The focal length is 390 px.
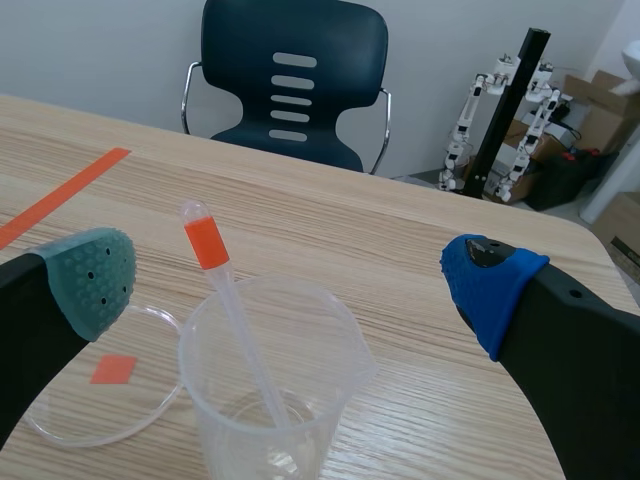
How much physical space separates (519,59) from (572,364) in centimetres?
166.9

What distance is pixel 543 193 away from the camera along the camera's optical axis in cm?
201.7

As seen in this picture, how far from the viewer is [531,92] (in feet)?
4.960

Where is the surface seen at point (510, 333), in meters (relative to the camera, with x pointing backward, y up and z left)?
(-0.093, -0.023, -0.044)

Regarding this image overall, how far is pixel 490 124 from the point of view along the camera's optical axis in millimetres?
1676

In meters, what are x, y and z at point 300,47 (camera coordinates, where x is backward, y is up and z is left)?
(-0.954, 0.466, 0.064)

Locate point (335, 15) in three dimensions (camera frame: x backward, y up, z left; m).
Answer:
(-0.910, 0.521, -0.021)

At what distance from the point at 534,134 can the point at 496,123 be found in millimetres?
196

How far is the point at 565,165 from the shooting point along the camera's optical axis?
74.69 inches

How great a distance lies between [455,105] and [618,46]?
860mm

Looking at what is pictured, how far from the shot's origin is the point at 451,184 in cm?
182.2

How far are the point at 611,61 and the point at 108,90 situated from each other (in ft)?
7.137

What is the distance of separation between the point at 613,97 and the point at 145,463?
7.678 feet

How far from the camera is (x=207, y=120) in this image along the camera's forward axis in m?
1.243

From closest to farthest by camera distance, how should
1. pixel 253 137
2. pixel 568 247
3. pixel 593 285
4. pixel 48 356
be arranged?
pixel 48 356, pixel 593 285, pixel 568 247, pixel 253 137

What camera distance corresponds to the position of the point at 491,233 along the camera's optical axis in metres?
0.416

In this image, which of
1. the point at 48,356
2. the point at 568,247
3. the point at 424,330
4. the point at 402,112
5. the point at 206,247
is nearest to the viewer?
the point at 48,356

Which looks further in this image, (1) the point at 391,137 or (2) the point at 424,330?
(1) the point at 391,137

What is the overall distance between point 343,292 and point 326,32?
81.2 cm

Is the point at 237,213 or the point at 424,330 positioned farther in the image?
the point at 237,213

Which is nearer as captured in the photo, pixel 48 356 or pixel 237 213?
pixel 48 356

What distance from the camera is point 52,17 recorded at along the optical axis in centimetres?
90.2

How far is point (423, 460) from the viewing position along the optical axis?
22.7cm
